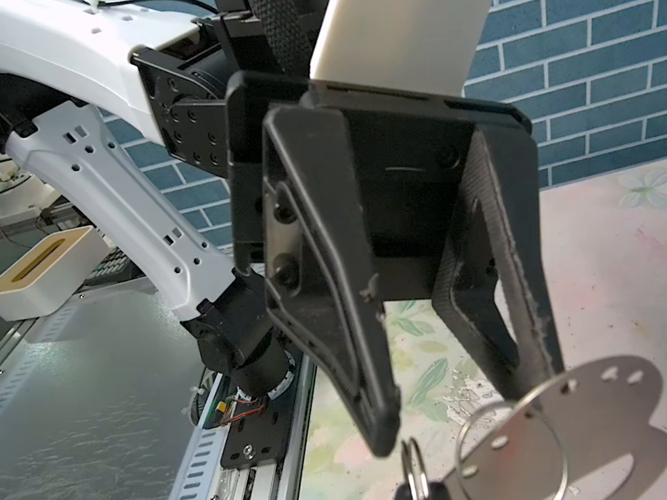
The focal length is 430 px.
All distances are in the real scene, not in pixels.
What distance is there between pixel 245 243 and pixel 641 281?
497 millimetres

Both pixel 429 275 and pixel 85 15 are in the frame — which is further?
pixel 85 15

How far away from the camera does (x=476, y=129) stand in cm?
12.5

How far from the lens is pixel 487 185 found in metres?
0.119

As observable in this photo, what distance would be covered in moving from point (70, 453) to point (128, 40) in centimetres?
52.8

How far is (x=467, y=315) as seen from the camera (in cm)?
13.4

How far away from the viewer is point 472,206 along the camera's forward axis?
13.1 cm

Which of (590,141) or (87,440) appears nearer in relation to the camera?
(87,440)

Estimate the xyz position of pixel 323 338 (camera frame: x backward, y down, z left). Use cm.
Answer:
(-11.7, 2.2, 0.1)

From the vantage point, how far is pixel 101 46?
0.809 feet

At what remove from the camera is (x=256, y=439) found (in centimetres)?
49.2

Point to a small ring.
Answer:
(412, 465)

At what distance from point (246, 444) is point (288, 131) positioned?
451 mm

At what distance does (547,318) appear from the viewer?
0.100 m

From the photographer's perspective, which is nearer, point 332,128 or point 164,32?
point 332,128

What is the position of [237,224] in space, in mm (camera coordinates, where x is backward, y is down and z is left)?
(-141, -7, 27)

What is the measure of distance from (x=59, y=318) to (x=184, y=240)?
555mm

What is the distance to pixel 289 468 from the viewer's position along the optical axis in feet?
1.507
